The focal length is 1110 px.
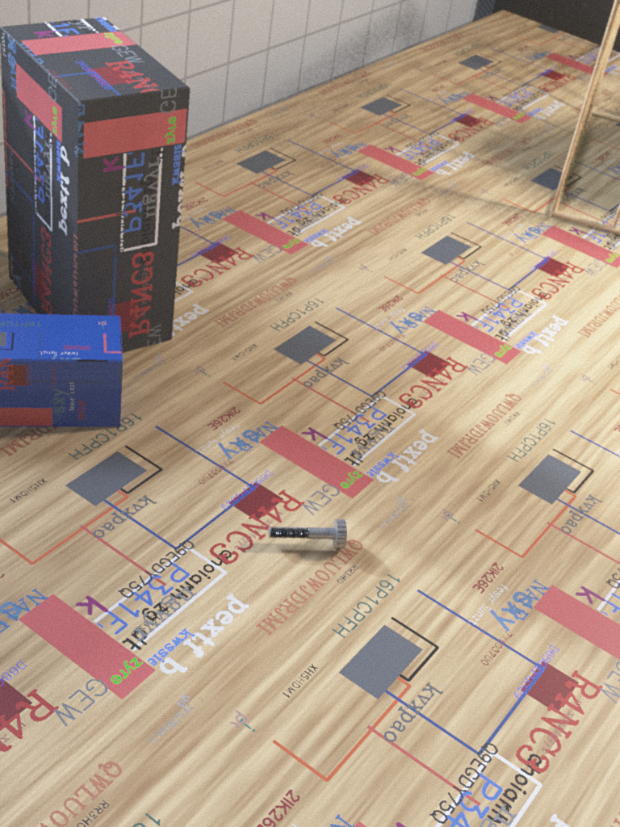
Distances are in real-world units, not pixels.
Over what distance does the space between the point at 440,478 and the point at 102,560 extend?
189mm

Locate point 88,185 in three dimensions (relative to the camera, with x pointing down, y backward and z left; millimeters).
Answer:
(-116, -568, 113)

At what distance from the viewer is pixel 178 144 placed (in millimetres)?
585

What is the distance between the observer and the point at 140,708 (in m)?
0.463

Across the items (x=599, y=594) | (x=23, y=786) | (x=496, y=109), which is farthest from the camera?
(x=496, y=109)

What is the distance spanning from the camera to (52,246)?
61.6 cm

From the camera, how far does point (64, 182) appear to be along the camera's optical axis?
0.578m

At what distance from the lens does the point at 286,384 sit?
2.129 ft

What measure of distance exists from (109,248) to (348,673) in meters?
0.262

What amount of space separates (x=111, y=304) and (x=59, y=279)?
0.032 m

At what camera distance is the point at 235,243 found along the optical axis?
0.764 metres

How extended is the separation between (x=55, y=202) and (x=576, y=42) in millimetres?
772

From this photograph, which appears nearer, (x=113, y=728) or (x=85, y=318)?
(x=113, y=728)

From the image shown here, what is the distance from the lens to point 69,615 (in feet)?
1.626

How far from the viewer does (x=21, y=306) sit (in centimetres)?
67.3

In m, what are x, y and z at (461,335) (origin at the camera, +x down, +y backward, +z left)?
(-0.050, -0.714, -0.097)

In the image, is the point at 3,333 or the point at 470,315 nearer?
the point at 3,333

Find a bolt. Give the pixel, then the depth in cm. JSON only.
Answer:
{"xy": [314, 533], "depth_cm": 54.4}
